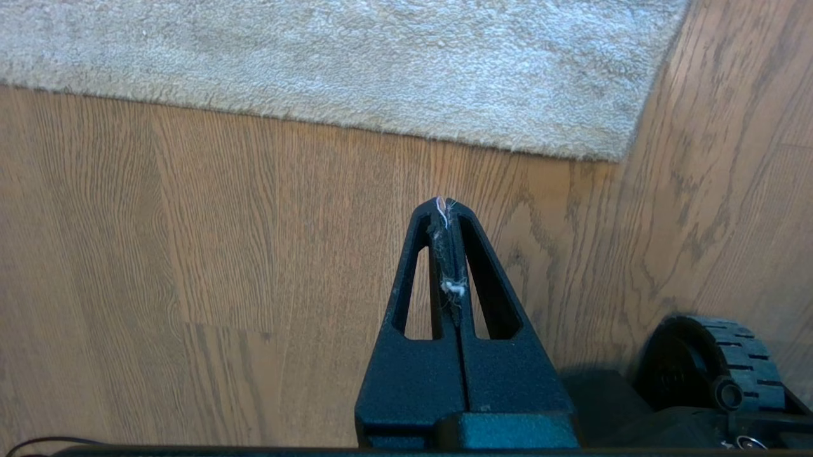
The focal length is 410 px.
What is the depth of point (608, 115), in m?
0.392
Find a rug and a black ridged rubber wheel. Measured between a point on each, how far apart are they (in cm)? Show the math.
Rug: at (515, 75), depth ~ 38.3 cm
Black ridged rubber wheel: at (707, 369), depth ~ 42.7 cm
Difference across the image ~ 35.9 cm
Depth difference = 42.7 - 38.3 = 4.4 cm
Total distance = sqrt(difference across the image**2 + depth difference**2) = sqrt(35.9**2 + 4.4**2) = 36.2 cm
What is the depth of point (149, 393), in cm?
61.4
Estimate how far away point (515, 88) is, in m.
0.386
